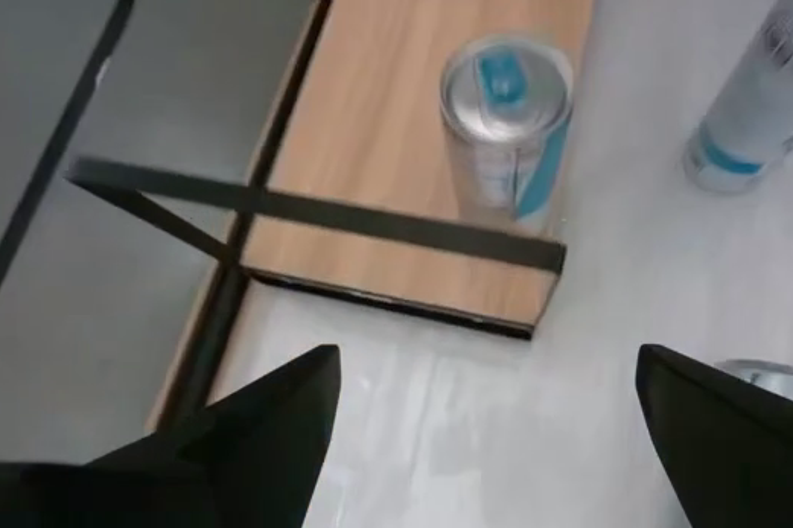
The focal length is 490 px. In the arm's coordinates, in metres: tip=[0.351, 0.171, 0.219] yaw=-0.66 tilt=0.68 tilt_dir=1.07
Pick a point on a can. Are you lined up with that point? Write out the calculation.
Can: at (506, 78)
Going straight down, the gripper lands at: (499, 417)
Error right in the picture ≈ 0.010 m
Error up in the picture ≈ 0.116 m
Picture right, in the arm's axes = (cos(yaw), sin(yaw)) = (cos(-0.66), sin(-0.66)) = (0.790, -0.613)
Picture up, in the arm's axes = (-sin(yaw), cos(yaw)) = (0.613, 0.790)
Move = error right × picture right + error up × picture up = 0.010 × (0.790, -0.613) + 0.116 × (0.613, 0.790) = (0.079, 0.086) m
Target = tip + move = (0.351, 0.171) + (0.079, 0.086) = (0.430, 0.257) m
Length of the move = √(0.079² + 0.086²) = 0.117 m
Lined up (within 0.02 m)? 0.117 ≥ 0.02, so no
